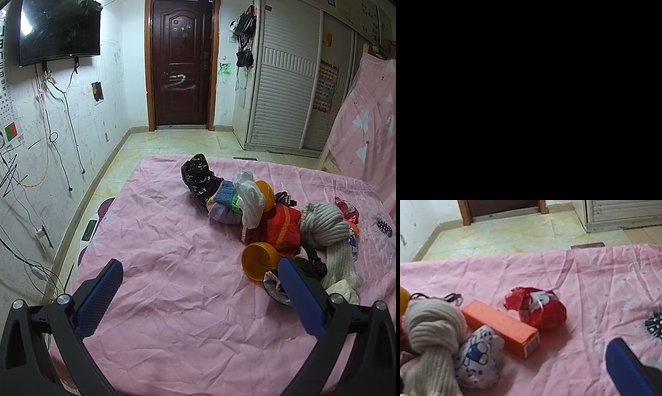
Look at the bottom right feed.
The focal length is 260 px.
Does the white printed wrapper @ (478, 356) surpass 0.1 m in width? Format: JSON
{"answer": false}
Which one is closer to the lens, the red wrapper @ (535, 301) or the white printed wrapper @ (478, 356), in this image? Format: JSON
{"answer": "white printed wrapper"}
